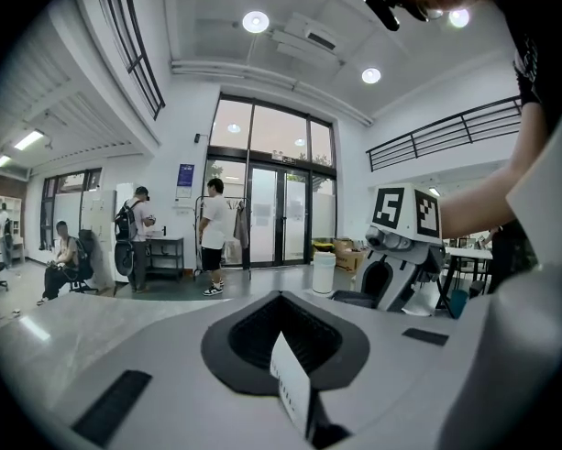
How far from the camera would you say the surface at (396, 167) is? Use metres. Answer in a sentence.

The camera is separated from the surface at (396, 167) by 3.06 meters.

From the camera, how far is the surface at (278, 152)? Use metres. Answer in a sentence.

The surface at (278, 152) has a depth from the camera of 3.20 meters.

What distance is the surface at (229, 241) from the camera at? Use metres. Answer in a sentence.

The estimated depth of the surface at (229, 241) from the camera is 2.85 meters.

